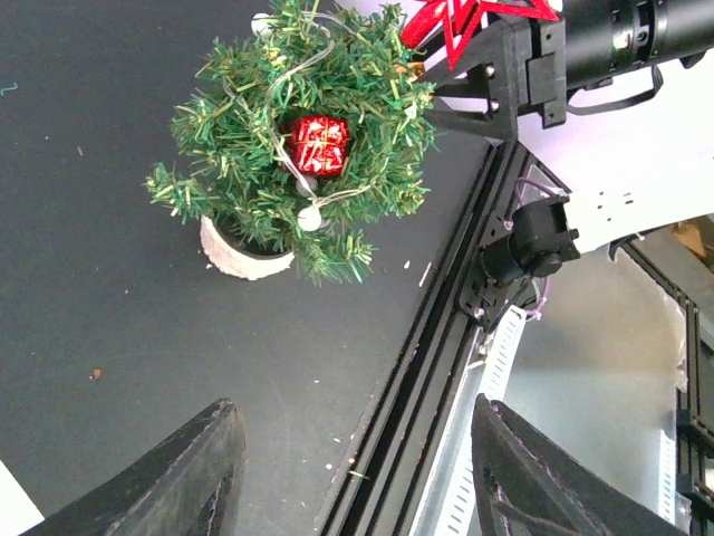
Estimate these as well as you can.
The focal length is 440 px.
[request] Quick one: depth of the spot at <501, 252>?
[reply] 59.9 centimeters.
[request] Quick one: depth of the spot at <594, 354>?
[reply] 71.0 centimeters.
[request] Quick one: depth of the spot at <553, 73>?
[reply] 24.9 centimeters.
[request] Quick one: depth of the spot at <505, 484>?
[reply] 7.7 centimeters.
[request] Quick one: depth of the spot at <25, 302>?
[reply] 36.0 centimeters.
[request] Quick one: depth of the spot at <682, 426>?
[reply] 74.4 centimeters.
